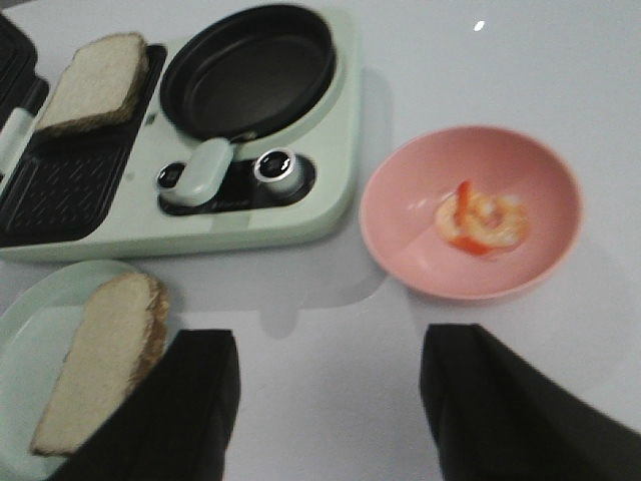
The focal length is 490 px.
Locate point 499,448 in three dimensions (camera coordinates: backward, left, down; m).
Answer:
(-0.076, -0.028, 0.034)

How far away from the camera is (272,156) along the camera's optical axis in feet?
1.168

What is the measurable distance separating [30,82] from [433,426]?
57.6 cm

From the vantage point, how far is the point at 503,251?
0.336 metres

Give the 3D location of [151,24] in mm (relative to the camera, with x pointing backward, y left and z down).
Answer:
(-670, 224, -275)

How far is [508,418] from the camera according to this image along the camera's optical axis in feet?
0.267

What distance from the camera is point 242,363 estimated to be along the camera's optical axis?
0.366 metres

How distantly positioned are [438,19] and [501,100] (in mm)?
136

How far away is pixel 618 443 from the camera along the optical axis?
0.068m

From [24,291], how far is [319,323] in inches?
11.95

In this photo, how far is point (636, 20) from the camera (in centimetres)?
42.3

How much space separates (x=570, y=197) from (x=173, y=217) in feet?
0.906

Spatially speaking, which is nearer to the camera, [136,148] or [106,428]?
[106,428]

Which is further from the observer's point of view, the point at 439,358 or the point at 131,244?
the point at 131,244

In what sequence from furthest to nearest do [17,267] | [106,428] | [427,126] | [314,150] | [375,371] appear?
[17,267] → [427,126] → [314,150] → [375,371] → [106,428]

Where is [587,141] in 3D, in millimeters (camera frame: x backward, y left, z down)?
(-373, -202, -65)

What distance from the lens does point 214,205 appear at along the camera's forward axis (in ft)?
1.228

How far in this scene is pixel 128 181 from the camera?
41.9 cm

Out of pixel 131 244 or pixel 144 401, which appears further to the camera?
pixel 131 244

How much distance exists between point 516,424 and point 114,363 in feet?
1.078

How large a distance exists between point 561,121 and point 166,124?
13.05 inches

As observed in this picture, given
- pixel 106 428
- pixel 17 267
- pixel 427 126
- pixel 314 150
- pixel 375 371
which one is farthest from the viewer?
pixel 17 267

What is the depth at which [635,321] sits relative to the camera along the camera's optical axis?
0.299m
